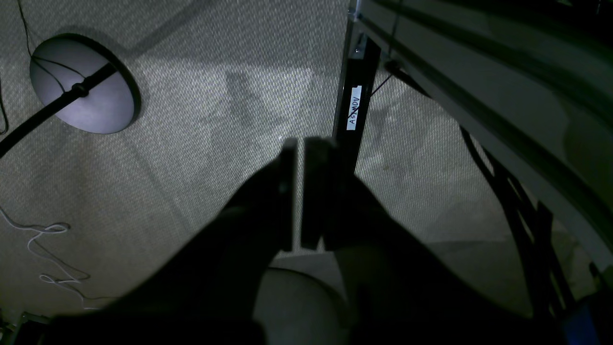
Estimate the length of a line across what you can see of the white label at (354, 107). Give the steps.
Real size ~ 9.3 cm
Endpoints: (351, 130), (357, 86)
Apparent size = sqrt((357 - 351)**2 + (130 - 86)**2) = 44 px
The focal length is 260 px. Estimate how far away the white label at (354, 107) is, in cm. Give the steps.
Distance from the camera = focal length * real size / apparent size = 260 * 9.3 / 44 = 55.0 cm
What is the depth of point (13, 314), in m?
1.084
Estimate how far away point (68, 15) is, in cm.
46.2
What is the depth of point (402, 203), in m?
0.727
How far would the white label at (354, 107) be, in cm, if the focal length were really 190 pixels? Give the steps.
Distance from the camera = focal length * real size / apparent size = 190 * 9.3 / 44 = 40.2 cm
